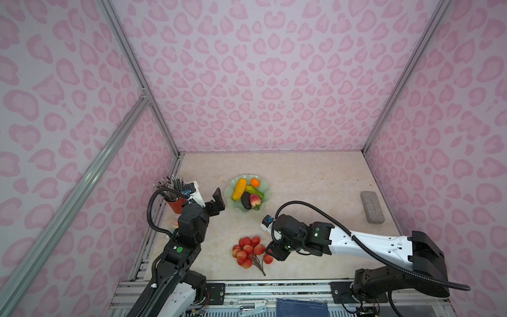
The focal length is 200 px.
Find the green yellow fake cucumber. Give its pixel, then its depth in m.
(251, 190), 1.001 m
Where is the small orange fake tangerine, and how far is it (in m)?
(254, 181), 1.014 m
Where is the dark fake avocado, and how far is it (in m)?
(245, 196), 0.985 m
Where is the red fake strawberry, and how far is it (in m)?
(254, 200), 0.937 m
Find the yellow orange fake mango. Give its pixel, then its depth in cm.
(241, 186), 99.7 cm
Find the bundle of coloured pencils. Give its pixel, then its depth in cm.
(175, 182), 92.4 cm
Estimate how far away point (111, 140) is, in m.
0.73
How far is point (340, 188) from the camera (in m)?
1.07
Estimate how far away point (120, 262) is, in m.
0.79
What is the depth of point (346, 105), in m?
1.03
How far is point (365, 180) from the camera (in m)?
1.10
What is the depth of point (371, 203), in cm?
96.6
